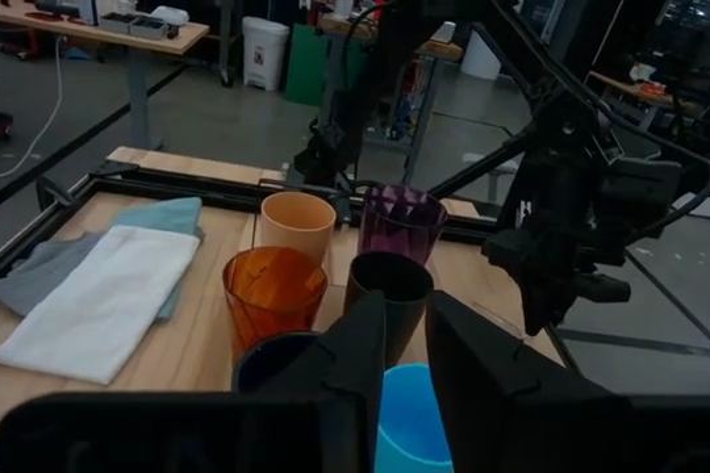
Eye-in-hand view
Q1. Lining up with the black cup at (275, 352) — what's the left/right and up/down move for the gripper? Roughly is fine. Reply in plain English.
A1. Move 0.09 m left and 0.15 m down to align with the black cup at (275, 352).

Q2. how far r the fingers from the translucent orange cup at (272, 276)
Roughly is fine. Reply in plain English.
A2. About 0.33 m straight-line.

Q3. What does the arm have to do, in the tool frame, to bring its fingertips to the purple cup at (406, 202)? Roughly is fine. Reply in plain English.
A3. Measured from the fingertips in gripper coordinates, the purple cup at (406, 202) lies 0.03 m right, 0.07 m down and 0.37 m forward.

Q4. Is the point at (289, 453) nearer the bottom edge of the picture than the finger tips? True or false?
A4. True.

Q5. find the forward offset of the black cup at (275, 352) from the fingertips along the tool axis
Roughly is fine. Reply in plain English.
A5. 0.20 m ahead.

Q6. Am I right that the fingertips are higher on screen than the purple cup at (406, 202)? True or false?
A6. False.

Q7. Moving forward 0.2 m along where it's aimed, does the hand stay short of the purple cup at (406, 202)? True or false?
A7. true

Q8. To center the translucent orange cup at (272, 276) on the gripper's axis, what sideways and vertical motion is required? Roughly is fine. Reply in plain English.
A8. In the end effector's frame, pointing the fingers straight at the translucent orange cup at (272, 276) calls for a shift of 0.11 m left and 0.12 m down.

